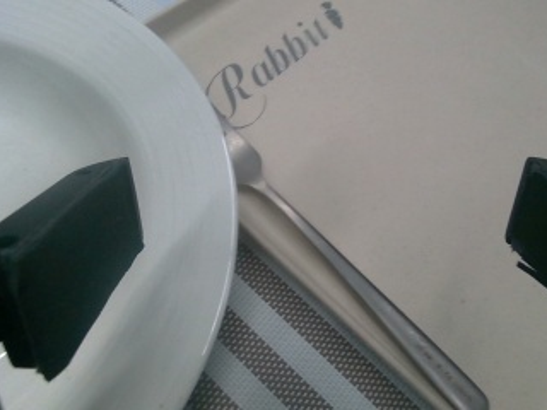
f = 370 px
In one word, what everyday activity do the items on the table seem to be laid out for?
Dining
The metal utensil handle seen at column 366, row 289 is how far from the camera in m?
0.151
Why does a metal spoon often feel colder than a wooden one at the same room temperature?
Metal conducts heat away from your hand faster than wood does.
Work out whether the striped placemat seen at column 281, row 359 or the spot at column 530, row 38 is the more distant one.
spot at column 530, row 38
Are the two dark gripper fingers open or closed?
The gripper fingers are open, with a wide gap between them.
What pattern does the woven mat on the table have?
Grey and white stripes
